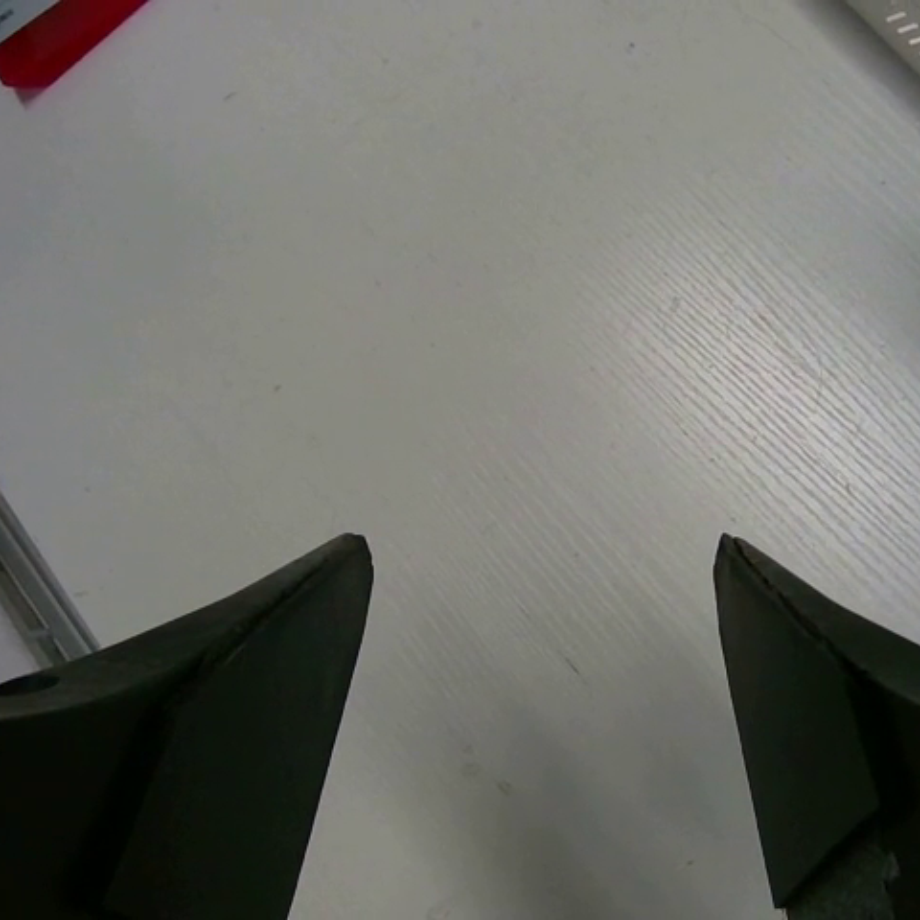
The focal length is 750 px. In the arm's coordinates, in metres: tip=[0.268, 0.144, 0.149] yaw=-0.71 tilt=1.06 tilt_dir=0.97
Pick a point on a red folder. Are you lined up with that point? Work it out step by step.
Red folder: pixel (56, 58)
Spot straight below the gripper: (628, 575)
Gap right in the image ~ -0.281 m
Gap up in the image ~ 0.252 m
Image right, in the arm's axes = (cos(yaw), sin(yaw)) = (cos(-0.71), sin(-0.71)) = (0.758, -0.652)
Image up, in the arm's axes = (-sin(yaw), cos(yaw)) = (0.652, 0.758)
Move = gap right * image right + gap up * image up = -0.281 * (0.758, -0.652) + 0.252 * (0.652, 0.758) = (-0.049, 0.374) m
Target = tip + move = (0.268, 0.144) + (-0.049, 0.374) = (0.219, 0.518) m
Length of the move = sqrt((-0.049)**2 + 0.374**2) = 0.377 m
Lined up (within 0.02 m)? 0.377 >= 0.02, so no
